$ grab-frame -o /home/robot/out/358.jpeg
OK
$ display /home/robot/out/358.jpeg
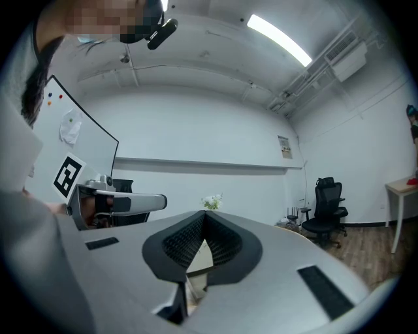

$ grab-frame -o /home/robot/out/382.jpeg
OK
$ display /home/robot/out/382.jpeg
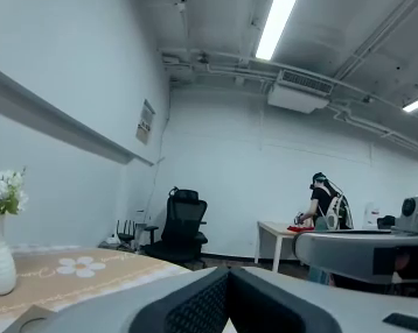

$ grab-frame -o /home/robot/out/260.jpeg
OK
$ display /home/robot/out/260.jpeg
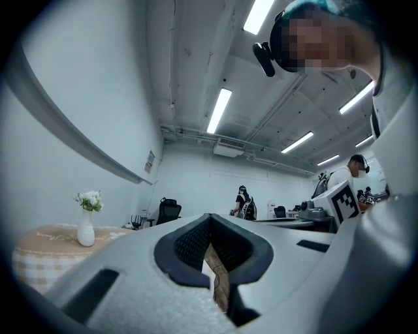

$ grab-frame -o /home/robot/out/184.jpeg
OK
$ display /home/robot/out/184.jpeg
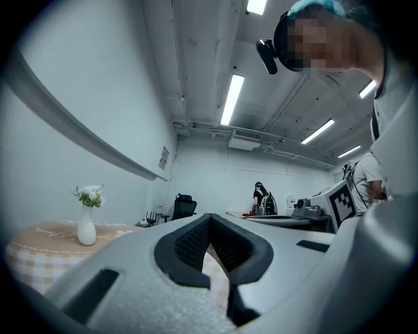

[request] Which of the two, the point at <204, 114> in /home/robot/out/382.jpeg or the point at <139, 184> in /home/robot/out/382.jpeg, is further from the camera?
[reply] The point at <204, 114> in /home/robot/out/382.jpeg
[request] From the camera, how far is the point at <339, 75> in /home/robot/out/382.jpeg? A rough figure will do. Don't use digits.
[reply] Two hundred thirty-eight centimetres
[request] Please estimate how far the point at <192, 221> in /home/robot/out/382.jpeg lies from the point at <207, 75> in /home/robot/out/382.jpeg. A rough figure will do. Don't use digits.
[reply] Two hundred forty-six centimetres
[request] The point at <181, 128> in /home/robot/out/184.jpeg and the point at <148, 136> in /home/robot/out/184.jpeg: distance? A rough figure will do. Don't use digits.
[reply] One hundred forty-five centimetres
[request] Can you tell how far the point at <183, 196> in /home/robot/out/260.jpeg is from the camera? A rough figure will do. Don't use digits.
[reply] Two hundred ninety centimetres
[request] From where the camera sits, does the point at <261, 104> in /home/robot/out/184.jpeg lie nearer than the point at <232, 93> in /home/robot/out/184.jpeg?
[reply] No
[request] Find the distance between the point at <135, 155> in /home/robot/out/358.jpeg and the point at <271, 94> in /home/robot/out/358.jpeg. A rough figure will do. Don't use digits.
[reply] Two hundred eighty-five centimetres
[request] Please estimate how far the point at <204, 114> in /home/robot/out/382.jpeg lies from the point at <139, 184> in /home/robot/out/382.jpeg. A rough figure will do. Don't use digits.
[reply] One hundred sixty-six centimetres
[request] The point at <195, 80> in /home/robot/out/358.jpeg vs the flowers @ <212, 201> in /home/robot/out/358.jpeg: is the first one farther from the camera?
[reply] Yes
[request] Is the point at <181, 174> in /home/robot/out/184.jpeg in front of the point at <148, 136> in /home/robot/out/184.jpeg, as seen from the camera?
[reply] No
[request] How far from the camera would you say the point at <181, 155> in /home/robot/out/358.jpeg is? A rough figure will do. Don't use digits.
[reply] One hundred thirty-one centimetres
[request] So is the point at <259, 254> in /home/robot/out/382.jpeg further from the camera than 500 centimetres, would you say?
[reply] No
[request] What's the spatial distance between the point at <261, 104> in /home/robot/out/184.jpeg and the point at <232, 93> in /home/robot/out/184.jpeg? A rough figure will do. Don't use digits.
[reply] One hundred twenty-four centimetres
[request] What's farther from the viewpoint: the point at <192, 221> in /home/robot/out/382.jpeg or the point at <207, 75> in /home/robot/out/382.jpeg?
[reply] The point at <207, 75> in /home/robot/out/382.jpeg
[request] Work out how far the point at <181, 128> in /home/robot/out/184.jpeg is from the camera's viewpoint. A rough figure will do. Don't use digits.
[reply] Two hundred ninety centimetres
